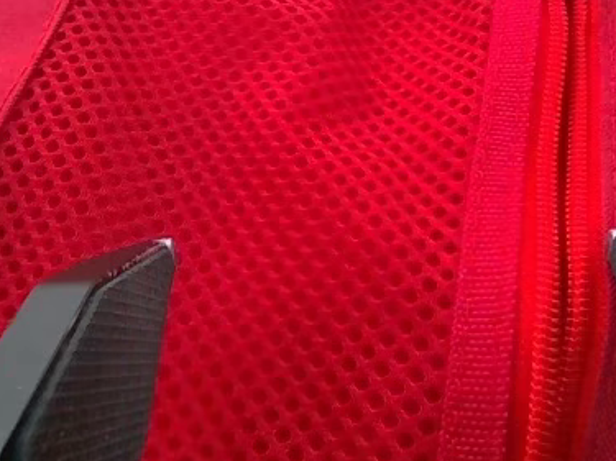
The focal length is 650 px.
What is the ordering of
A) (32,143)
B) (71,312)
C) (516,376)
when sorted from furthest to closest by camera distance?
(32,143), (516,376), (71,312)

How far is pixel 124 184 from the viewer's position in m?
0.131

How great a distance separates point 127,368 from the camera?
0.082m

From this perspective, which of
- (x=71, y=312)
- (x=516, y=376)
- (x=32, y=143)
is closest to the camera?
(x=71, y=312)

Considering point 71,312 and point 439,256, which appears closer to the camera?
point 71,312

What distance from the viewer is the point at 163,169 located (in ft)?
0.434

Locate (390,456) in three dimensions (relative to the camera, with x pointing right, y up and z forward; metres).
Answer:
(0.013, -0.036, 0.103)

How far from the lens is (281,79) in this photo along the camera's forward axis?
0.138 meters

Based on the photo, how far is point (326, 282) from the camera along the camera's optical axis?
0.116m

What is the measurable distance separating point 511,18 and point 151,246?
0.281ft

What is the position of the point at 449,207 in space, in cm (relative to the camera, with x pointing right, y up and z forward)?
(2.6, 0.4, 11.8)

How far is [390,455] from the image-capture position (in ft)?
0.338

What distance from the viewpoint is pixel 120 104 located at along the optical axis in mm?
138

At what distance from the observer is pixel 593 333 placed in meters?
0.101

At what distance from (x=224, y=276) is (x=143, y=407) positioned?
38 millimetres

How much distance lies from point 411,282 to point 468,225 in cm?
1.5

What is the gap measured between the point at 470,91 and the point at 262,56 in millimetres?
46

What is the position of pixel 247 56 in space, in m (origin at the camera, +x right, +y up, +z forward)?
(-0.013, 0.038, 0.141)

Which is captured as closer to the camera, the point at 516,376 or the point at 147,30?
the point at 516,376

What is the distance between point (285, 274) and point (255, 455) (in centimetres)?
3.1

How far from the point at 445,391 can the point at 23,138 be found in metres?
0.098

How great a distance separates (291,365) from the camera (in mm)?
112

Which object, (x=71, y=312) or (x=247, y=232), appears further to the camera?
(x=247, y=232)
